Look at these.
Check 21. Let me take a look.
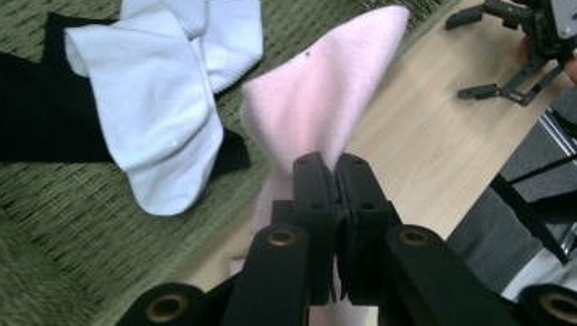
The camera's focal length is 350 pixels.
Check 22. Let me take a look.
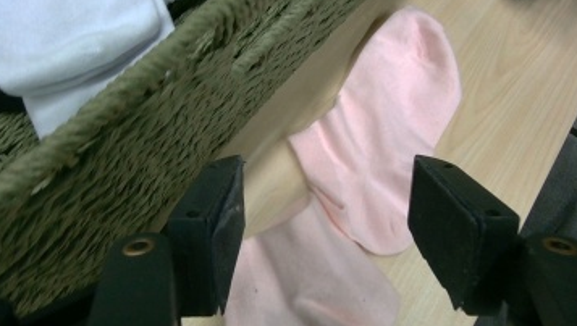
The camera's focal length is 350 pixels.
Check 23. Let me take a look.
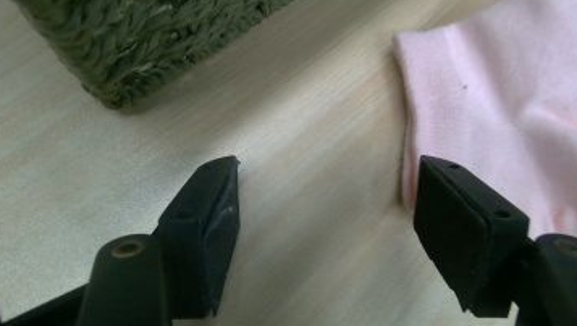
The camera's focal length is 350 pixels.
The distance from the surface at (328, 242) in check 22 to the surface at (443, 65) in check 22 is 16.8 centimeters.
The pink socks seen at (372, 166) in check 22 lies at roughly 22.6 centimeters from the camera.
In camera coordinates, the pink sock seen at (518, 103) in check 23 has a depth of 11.7 centimeters.
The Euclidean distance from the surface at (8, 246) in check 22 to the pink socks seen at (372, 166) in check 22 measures 18.6 centimeters.
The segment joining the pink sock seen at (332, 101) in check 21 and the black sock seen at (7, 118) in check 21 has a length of 26.4 centimeters.
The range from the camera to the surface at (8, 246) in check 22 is 9.0 centimeters.
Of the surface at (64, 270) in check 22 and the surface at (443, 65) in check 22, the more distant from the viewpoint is the surface at (443, 65) in check 22.
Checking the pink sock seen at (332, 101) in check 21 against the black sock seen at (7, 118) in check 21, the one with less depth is the pink sock.
